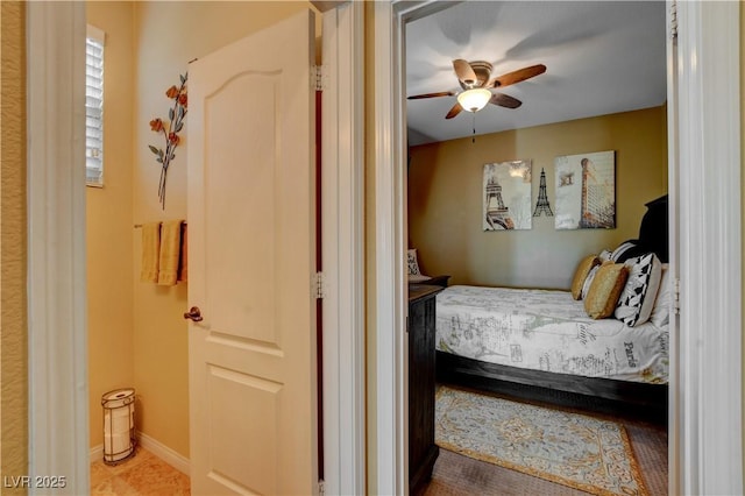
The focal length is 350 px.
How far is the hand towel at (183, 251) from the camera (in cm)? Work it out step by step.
Opposite edges: (185, 221), (182, 282)
Actual size ~ 33.0 cm
Apparent size = sqrt((185 - 182)**2 + (282 - 221)**2) = 61 px
Depth = focal length * actual size / apparent size = 350 * 33.0 / 61 = 189.3 cm
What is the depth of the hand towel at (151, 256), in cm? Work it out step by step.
Opposite edges: (150, 222), (150, 282)
Actual size ~ 34.1 cm
Apparent size = 282 - 222 = 60 px
Depth = focal length * actual size / apparent size = 350 * 34.1 / 60 = 198.9 cm
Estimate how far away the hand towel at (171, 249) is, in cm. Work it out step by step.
Opposite edges: (172, 220), (167, 286)
Actual size ~ 35.6 cm
Apparent size = sqrt((172 - 167)**2 + (286 - 220)**2) = 66 px
Depth = focal length * actual size / apparent size = 350 * 35.6 / 66 = 188.8 cm
